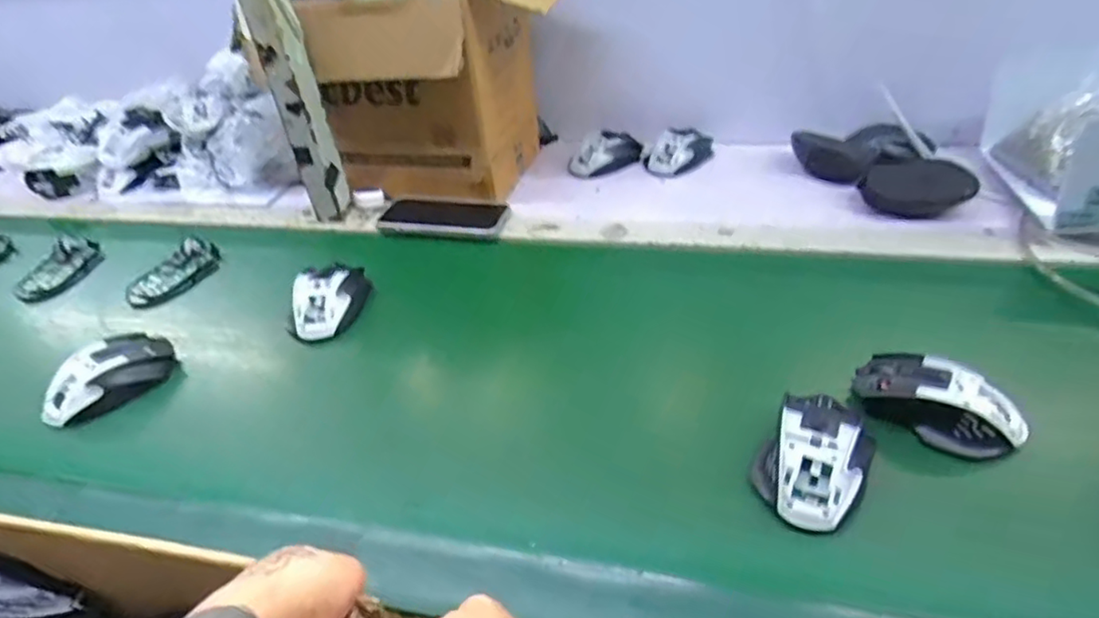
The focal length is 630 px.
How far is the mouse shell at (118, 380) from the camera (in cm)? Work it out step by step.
Opposite edges: (41, 415), (174, 348)
True size: about 14.2 cm
Size in pixels = sqrt((174 - 41)^2 + (415 - 348)^2) = 149 px
Distance from the camera = focal length * true size / size in pixels = 630 * 14.2 / 149 = 60.0 cm
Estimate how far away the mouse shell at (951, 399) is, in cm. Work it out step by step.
Opposite edges: (859, 366), (1021, 447)
True size: about 13.9 cm
Size in pixels = sqrt((1021 - 859)^2 + (447 - 366)^2) = 181 px
Distance from the camera = focal length * true size / size in pixels = 630 * 13.9 / 181 = 48.4 cm
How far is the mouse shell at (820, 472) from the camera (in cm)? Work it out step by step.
Opposite edges: (843, 404), (786, 523)
True size: about 9.6 cm
Size in pixels = sqrt((843 - 786)^2 + (523 - 404)^2) = 132 px
Distance from the camera = focal length * true size / size in pixels = 630 * 9.6 / 132 = 45.8 cm
